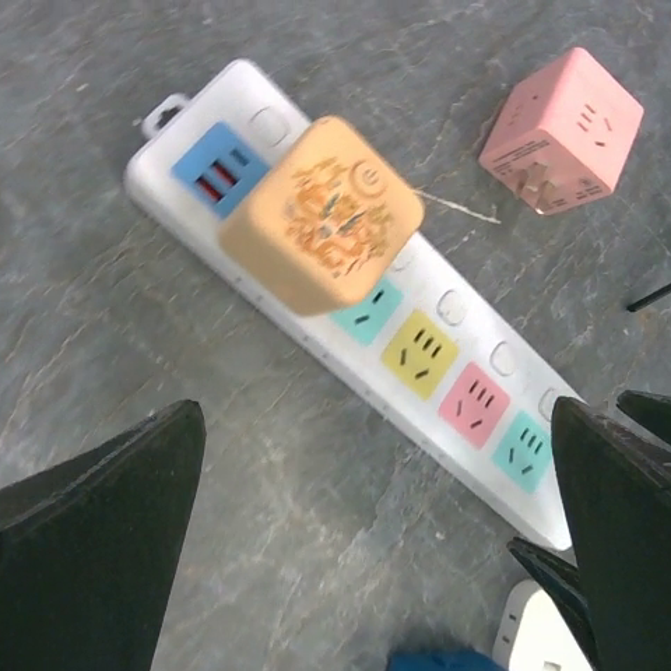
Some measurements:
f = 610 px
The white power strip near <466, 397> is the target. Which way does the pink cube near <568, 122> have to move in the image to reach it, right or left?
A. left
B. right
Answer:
A. left
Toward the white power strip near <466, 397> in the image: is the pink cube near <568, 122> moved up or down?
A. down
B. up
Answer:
A. down
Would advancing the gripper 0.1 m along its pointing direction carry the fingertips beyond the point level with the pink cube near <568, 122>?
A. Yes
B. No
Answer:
B. No
